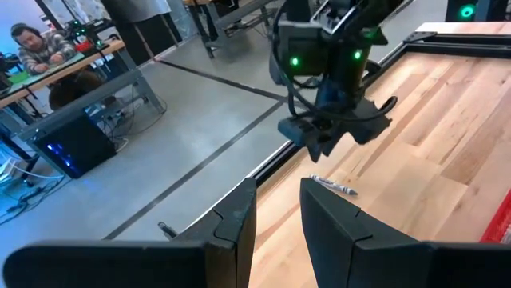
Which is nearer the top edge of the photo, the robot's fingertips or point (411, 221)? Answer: the robot's fingertips
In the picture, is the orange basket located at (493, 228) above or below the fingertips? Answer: below
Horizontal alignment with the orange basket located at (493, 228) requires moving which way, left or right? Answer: right
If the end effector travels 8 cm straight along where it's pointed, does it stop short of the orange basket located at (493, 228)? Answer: yes
